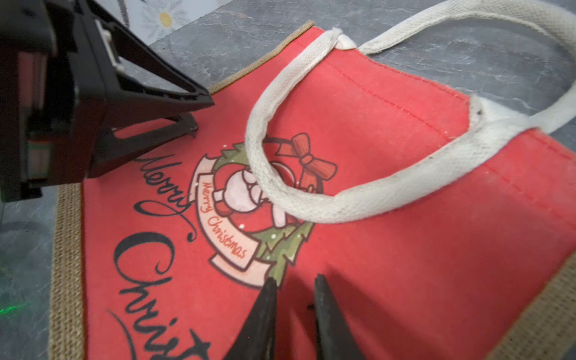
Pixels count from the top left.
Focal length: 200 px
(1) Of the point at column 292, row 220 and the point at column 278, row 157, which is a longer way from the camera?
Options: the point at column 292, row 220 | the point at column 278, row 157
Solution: the point at column 278, row 157
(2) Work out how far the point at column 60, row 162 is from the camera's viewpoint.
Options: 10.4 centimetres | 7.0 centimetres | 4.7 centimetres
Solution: 10.4 centimetres
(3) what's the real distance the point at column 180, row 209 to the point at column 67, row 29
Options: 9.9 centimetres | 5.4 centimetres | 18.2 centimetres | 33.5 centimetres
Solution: 9.9 centimetres
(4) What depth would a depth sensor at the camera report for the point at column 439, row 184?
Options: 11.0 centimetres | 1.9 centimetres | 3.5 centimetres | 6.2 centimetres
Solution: 11.0 centimetres
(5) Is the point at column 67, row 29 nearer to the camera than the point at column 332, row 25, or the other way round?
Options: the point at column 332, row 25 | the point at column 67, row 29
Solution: the point at column 67, row 29
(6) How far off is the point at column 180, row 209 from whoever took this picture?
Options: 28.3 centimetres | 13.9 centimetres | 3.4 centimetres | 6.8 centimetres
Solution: 13.9 centimetres
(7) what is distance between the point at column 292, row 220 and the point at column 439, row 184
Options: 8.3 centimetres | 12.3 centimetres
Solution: 8.3 centimetres
